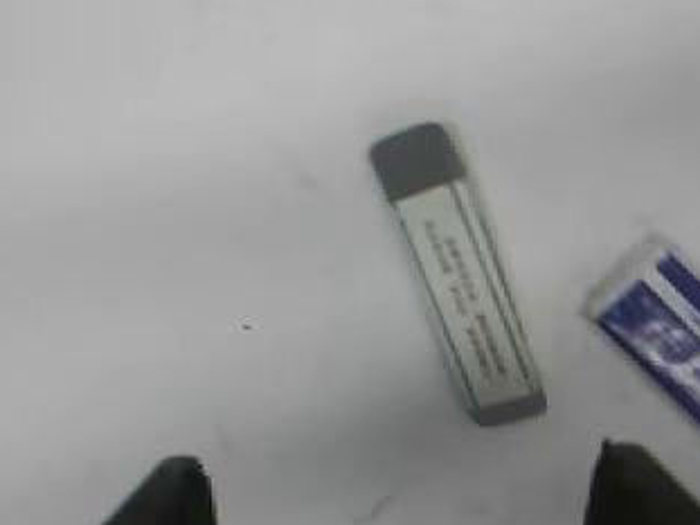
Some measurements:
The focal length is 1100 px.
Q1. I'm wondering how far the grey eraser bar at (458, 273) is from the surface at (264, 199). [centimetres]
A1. ~4.3 centimetres

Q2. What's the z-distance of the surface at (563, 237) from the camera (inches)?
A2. ~8.6 inches

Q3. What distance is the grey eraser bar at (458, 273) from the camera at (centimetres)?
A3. ~21.4 centimetres

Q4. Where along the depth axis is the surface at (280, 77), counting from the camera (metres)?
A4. ~0.220 metres

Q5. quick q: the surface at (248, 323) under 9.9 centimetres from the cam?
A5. nope

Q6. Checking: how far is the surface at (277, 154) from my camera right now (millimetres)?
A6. ~224 millimetres

